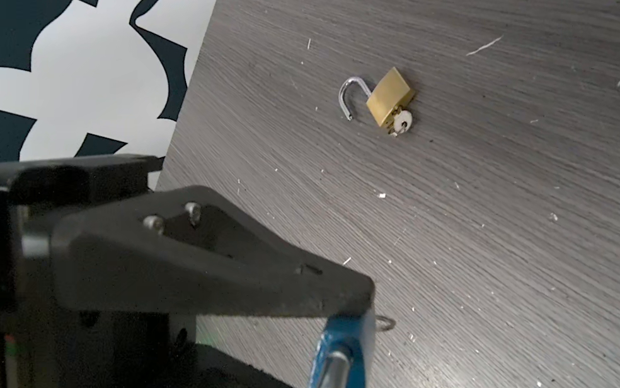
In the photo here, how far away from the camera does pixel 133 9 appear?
608mm

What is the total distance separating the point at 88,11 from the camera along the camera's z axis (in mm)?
580

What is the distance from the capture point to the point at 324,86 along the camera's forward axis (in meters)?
0.39

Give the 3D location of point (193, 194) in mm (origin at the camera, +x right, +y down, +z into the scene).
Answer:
(-40, 0, 146)

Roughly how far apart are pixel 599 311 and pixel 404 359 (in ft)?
0.40

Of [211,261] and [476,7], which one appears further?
[476,7]

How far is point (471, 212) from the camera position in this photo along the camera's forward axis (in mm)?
266

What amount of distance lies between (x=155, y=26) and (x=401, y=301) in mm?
538

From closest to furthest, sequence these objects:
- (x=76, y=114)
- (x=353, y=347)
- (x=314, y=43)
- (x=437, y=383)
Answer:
1. (x=353, y=347)
2. (x=437, y=383)
3. (x=314, y=43)
4. (x=76, y=114)

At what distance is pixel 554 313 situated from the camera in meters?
0.22

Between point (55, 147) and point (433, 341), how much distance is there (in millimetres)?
595

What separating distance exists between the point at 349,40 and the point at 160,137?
436mm

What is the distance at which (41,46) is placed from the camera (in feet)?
1.86

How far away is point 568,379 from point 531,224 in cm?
7.6

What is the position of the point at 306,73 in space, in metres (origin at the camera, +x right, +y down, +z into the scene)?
(-0.004, -0.110, 0.415)

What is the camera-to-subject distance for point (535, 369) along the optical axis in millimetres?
225

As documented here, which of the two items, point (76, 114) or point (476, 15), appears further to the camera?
point (76, 114)

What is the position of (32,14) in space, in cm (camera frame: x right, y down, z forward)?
(-35.6, -21.5, 54.9)

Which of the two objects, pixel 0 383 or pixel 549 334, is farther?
pixel 549 334

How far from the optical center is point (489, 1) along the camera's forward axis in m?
0.28

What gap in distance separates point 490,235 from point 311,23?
10.54 inches

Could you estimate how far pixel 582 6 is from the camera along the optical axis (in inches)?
9.26

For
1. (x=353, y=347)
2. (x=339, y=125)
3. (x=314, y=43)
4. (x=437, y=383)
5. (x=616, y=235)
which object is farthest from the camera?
(x=314, y=43)
